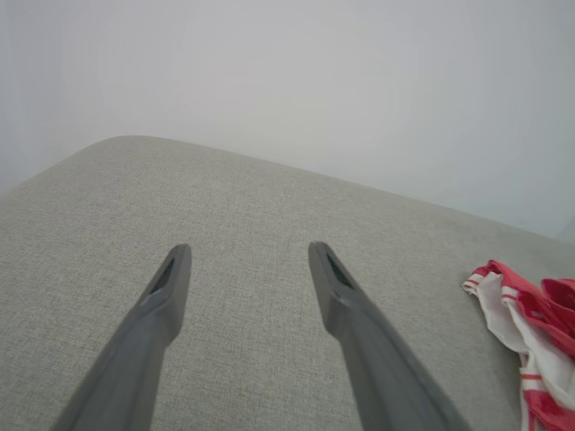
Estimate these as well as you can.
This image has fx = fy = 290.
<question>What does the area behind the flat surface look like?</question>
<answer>A plain, pale wall</answer>
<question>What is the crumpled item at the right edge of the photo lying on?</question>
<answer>A grey, fabric-like surface</answer>
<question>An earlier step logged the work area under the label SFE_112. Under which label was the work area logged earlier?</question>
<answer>The work area was logged under the label SFE_112.</answer>
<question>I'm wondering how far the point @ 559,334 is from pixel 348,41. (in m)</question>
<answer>Roughly 0.531 m in a straight line.</answer>
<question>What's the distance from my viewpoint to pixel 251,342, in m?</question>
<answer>The camera is 0.220 m from pixel 251,342.</answer>
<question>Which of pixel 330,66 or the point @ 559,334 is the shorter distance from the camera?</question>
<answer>The point @ 559,334 is nearer the lens.</answer>
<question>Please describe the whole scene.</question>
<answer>Two dark gripper fingers reach over a mostly empty grey surface with a woven look. A crumpled red and white cloth lies at the right edge, partly out of view. A plain pale wall fills the background.</answer>
